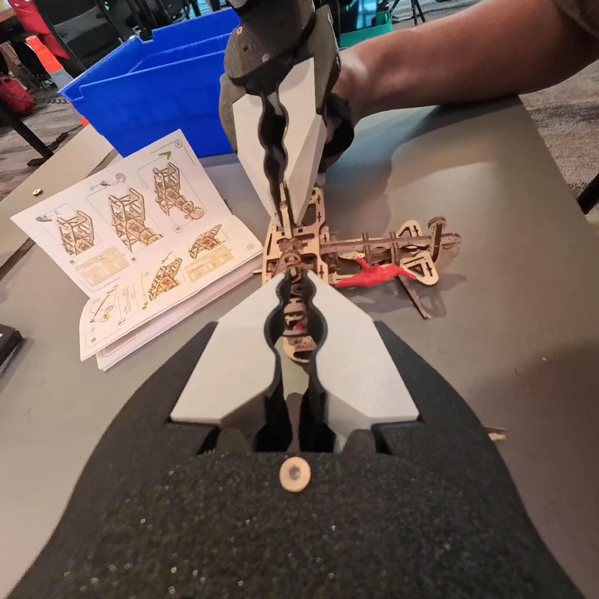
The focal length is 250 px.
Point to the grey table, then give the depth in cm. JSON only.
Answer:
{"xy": [502, 340], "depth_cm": 15.6}

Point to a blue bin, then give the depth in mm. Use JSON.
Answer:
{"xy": [155, 94], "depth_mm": 290}

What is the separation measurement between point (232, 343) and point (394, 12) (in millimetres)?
3728

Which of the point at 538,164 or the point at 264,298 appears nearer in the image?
the point at 264,298

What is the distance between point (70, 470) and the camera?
16.6cm

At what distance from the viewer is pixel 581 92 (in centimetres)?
130.3

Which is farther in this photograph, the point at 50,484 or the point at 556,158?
the point at 556,158

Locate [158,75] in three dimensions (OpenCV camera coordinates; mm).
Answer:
(-153, -244, 273)

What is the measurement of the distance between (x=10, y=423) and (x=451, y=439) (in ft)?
0.981

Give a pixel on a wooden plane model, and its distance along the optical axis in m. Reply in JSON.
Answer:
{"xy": [366, 256], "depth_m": 0.167}

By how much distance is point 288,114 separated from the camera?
16.0 cm

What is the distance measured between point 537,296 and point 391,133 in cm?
23.9

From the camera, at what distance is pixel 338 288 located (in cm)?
20.1

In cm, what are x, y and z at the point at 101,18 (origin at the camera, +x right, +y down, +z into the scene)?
(-141.7, -201.6, 180.2)

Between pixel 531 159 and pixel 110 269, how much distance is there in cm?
41.3

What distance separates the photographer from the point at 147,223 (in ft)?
0.823

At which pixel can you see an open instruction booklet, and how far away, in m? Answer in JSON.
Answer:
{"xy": [139, 249], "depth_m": 0.253}

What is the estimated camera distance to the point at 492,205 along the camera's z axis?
8.35 inches

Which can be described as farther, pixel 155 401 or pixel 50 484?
pixel 50 484

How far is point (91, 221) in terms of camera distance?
0.771 ft

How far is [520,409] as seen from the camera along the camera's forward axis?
136mm
